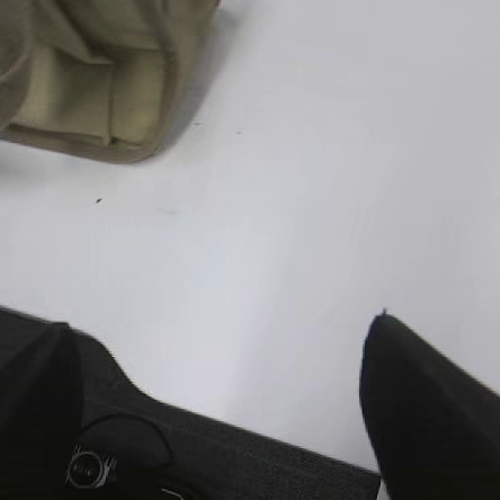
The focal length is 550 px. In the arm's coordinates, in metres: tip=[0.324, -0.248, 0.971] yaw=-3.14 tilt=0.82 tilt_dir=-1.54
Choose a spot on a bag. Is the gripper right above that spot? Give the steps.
Bag: at (81, 78)
Going straight down, the gripper lands at: (231, 467)
Offset right in the picture: about -0.087 m
Offset up in the picture: about 0.206 m
Picture right, in the arm's axes = (cos(yaw), sin(yaw)) = (cos(-3.14), sin(-3.14)) = (-1.000, -0.002)
Picture up, in the arm's axes = (-sin(yaw), cos(yaw)) = (0.002, -1.000)
Move = offset right * picture right + offset up * picture up = -0.087 * (-1.000, -0.002) + 0.206 * (0.002, -1.000) = (0.087, -0.206) m
Target = tip + move = (0.324, -0.248) + (0.087, -0.206) = (0.411, -0.454) m
Length of the move = sqrt(0.087^2 + (-0.206)^2) = 0.224 m
Lined up (within 0.02 m)? 0.224 >= 0.02, so no
